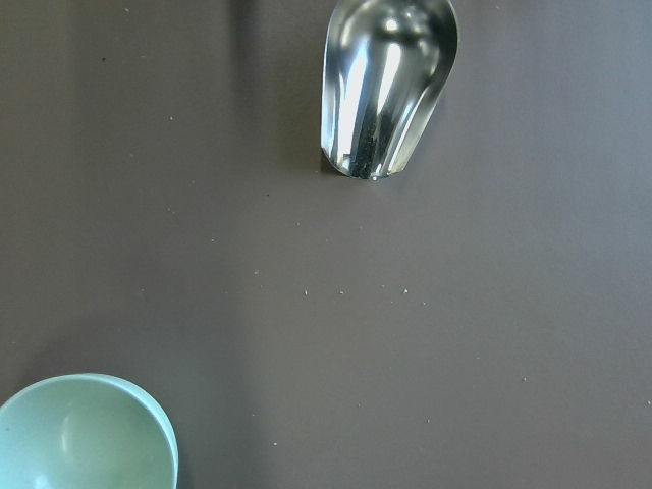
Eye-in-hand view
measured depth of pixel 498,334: 384 mm
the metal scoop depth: 359 mm
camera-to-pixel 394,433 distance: 379 mm
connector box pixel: no connector box visible
